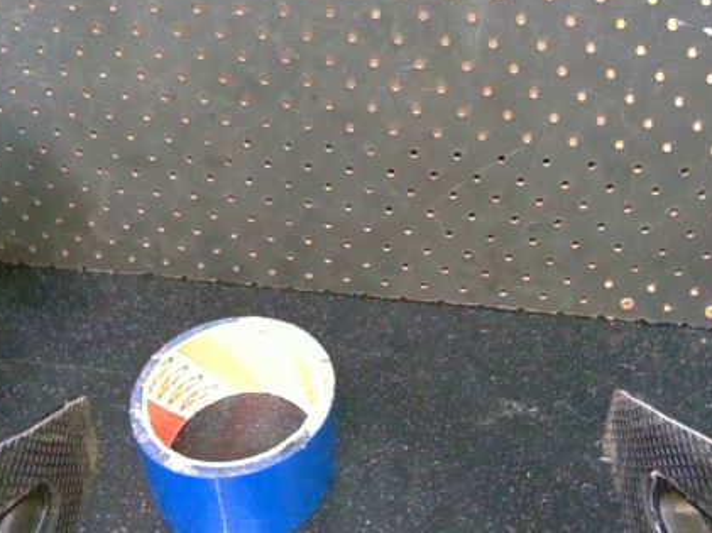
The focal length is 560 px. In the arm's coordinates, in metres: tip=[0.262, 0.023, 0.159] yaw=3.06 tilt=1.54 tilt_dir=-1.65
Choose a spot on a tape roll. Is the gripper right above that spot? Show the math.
Tape roll: at (230, 408)
Going straight down, the gripper lands: below the image
Gap right in the image ≈ -0.064 m
Gap up in the image ≈ 0.134 m
Image right, in the arm's axes = (cos(yaw), sin(yaw)) = (cos(3.06), sin(3.06)) = (-0.997, 0.082)
Image up, in the arm's axes = (-sin(yaw), cos(yaw)) = (-0.082, -0.997)
Move = gap right × image right + gap up × image up = -0.064 × (-0.997, 0.082) + 0.134 × (-0.082, -0.997) = (0.053, -0.139) m
Target = tip + move = (0.262, 0.023) + (0.053, -0.139) = (0.315, -0.116) m
Length of the move = √(0.053² + (-0.139)²) = 0.149 m
Lined up (within 0.02 m)? 0.149 ≥ 0.02, so no
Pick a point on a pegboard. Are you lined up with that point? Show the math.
Pegboard: at (528, 117)
Going straight down, the gripper lands: below the image
Gap right in the image ≈ 0.096 m
Gap up in the image ≈ 0.236 m
Image right, in the arm's axes = (cos(yaw), sin(yaw)) = (cos(3.06), sin(3.06)) = (-0.997, 0.082)
Image up, in the arm's axes = (-sin(yaw), cos(yaw)) = (-0.082, -0.997)
Move = gap right × image right + gap up × image up = 0.096 × (-0.997, 0.082) + 0.236 × (-0.082, -0.997) = (-0.115, -0.227) m
Target = tip + move = (0.262, 0.023) + (-0.115, -0.227) = (0.147, -0.204) m
Length of the move = √((-0.115)² + (-0.227)²) = 0.254 m
Lined up (within 0.02 m)? 0.254 ≥ 0.02, so no
